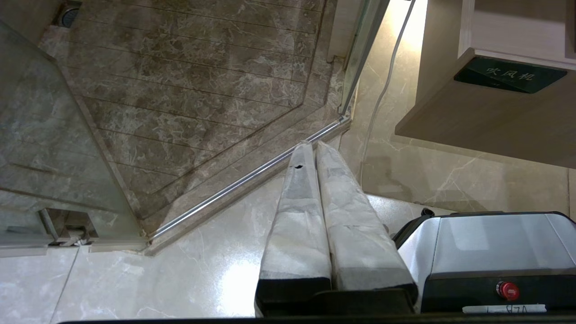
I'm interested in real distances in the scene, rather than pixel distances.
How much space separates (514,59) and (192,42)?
71.3cm

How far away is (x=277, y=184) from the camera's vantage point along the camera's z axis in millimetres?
688

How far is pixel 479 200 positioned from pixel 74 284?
0.930 metres

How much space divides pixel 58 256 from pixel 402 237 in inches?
28.41

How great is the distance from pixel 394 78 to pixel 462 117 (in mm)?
375

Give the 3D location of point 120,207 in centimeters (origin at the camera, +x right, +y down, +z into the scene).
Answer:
(-32.9, 8.2, 57.4)

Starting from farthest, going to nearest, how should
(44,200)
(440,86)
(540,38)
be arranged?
1. (540,38)
2. (44,200)
3. (440,86)

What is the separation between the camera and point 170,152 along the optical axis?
68.7 cm

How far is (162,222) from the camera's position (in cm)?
63.1

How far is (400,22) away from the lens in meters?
0.800

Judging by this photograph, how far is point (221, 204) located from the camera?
0.649 meters

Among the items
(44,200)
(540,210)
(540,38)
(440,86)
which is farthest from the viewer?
(540,210)

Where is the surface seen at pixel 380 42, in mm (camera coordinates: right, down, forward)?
(249, -333, 782)

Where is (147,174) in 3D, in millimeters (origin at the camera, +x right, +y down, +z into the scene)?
(-322, 21, 671)

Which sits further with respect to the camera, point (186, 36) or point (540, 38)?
point (186, 36)

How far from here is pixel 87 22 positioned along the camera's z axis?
78.6 centimetres

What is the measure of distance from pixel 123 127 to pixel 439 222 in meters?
0.702

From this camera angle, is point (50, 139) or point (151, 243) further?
point (151, 243)

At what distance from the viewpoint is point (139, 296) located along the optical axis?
0.620 metres

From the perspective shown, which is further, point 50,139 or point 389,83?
point 389,83

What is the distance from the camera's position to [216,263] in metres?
0.638

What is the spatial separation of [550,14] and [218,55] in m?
0.694

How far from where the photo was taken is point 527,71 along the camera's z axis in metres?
0.299
